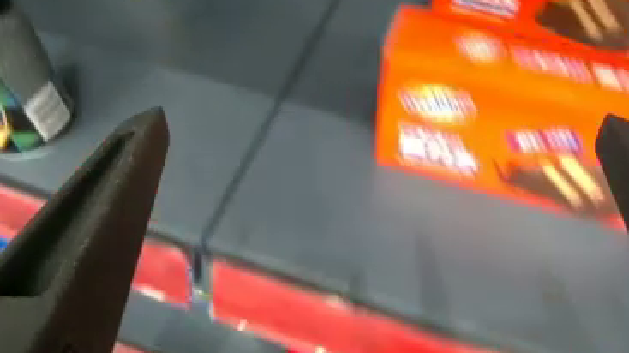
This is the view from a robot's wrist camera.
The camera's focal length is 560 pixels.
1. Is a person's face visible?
No, there isn't one.
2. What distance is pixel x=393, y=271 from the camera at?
32 cm.
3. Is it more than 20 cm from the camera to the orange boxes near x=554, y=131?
Yes.
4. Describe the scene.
Bright orange packages with pictures of chocolate-coated bars sit on a dark grey surface with a red strip along its front edge. A dark cylindrical container with a pale label stands at the upper left. Dark gripper fingers show at the left and right edges.
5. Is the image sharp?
No, the scene is noticeably blurry and the package text is hard to read.
